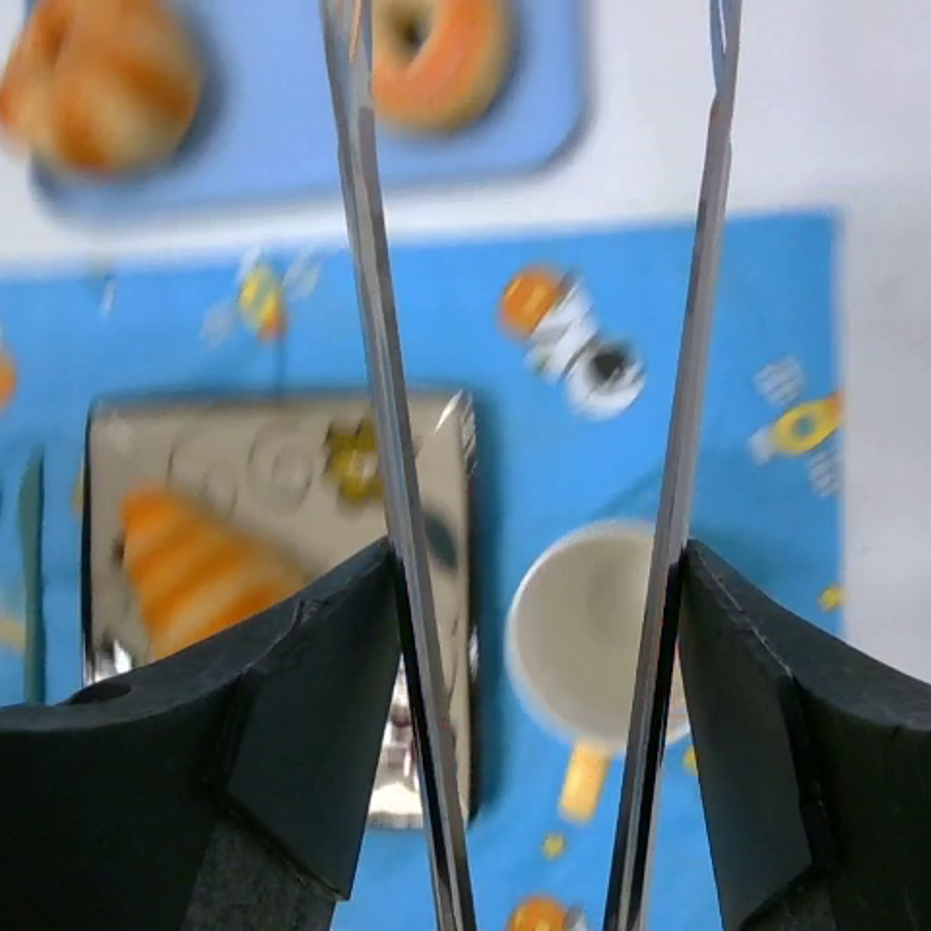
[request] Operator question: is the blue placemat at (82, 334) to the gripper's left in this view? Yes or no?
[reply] Yes.
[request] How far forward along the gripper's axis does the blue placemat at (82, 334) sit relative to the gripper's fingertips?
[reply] 24 centimeters.
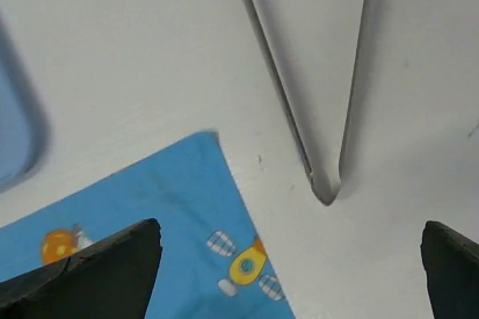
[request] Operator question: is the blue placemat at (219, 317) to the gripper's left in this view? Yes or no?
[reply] Yes.
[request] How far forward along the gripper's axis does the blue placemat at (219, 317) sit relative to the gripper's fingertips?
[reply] 5 centimeters.
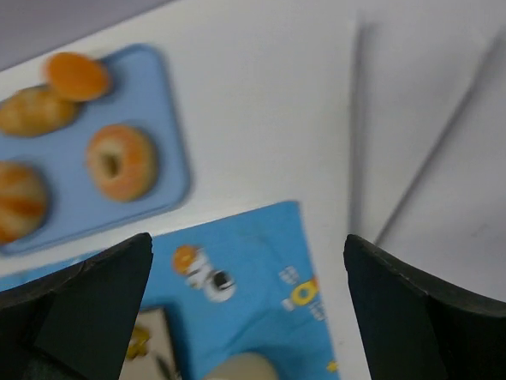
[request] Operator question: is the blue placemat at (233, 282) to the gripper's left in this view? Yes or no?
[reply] Yes.
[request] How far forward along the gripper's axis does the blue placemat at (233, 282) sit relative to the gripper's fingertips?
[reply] 9 centimeters.
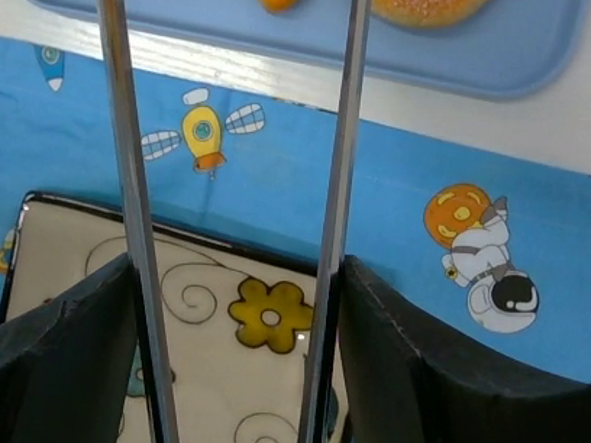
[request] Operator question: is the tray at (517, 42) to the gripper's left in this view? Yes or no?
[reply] No.
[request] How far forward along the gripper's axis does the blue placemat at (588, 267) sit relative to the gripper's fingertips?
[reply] 8 centimeters.
